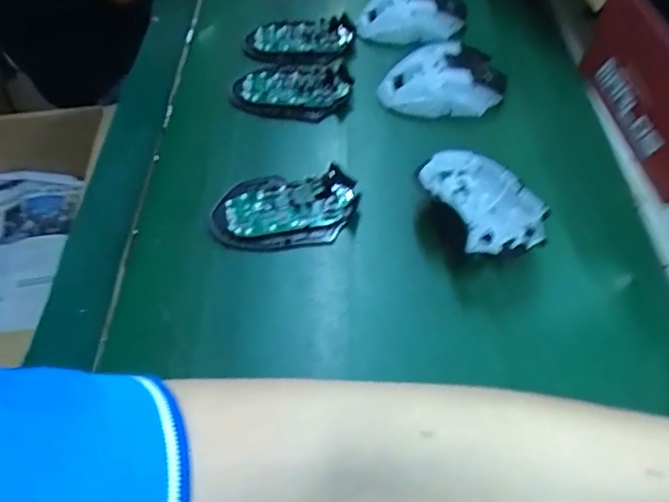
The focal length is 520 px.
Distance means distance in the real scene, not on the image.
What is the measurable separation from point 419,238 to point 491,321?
8.2 centimetres

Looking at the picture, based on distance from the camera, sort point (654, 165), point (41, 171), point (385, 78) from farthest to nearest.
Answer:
1. point (41, 171)
2. point (385, 78)
3. point (654, 165)

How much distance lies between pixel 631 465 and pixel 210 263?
30.9 centimetres

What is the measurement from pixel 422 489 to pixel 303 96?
1.331ft

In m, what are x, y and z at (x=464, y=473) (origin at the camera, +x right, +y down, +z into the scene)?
(0.041, 0.070, 0.164)

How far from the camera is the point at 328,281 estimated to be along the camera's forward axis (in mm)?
394

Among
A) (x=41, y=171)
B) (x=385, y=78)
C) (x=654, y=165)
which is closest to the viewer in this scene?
(x=654, y=165)

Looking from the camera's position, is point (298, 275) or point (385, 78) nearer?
point (298, 275)

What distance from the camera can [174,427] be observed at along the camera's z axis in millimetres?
141

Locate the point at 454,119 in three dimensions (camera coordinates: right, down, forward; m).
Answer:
(0.110, -0.121, 0.494)

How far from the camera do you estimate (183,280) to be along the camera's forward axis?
404mm

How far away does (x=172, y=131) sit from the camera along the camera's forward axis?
0.490 meters

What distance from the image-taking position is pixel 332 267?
0.398 m

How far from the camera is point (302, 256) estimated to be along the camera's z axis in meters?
0.401

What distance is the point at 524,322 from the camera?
1.273ft

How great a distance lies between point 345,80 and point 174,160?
0.587 feet

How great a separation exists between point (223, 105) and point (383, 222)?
0.679 feet

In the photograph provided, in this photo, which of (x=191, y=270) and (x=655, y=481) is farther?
(x=191, y=270)

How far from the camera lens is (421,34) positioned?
54.9cm

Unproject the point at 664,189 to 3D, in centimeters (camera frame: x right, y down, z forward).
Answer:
(25.5, -4.7, 42.0)

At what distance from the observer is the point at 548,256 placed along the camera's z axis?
40.1cm

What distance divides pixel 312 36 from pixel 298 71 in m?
0.056

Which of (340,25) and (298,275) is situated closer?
(298,275)
